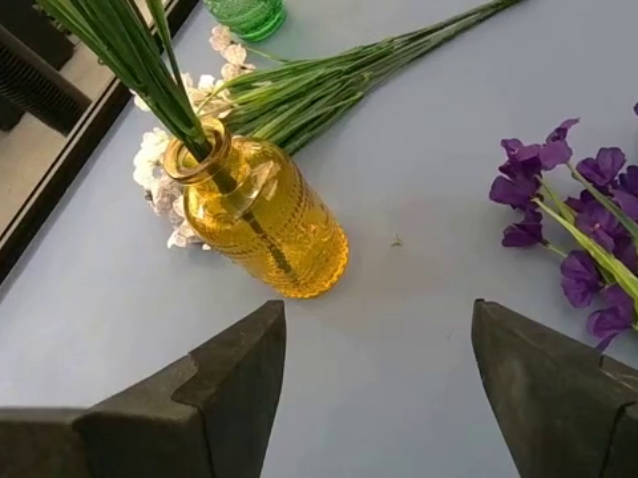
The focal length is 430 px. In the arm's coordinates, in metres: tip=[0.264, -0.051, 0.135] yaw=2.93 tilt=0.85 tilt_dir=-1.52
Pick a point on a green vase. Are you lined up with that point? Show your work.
Green vase: at (250, 24)
Spot straight below the gripper: (437, 392)
Offset right in the picture ≈ -0.134 m
Offset up in the picture ≈ 0.326 m
Picture right, in the arm's axes = (cos(yaw), sin(yaw)) = (cos(2.93), sin(2.93)) = (-0.978, 0.210)
Picture up, in the arm's axes = (-sin(yaw), cos(yaw)) = (-0.210, -0.978)
Move = offset right · picture right + offset up · picture up = -0.134 · (-0.978, 0.210) + 0.326 · (-0.210, -0.978) = (0.063, -0.347) m
Goal = tip + move = (0.264, -0.051) + (0.063, -0.347) = (0.327, -0.398) m
Distance to move = √(0.063² + (-0.347)²) = 0.353 m
Lined up (within 0.02 m)? 0.353 ≥ 0.02, so no
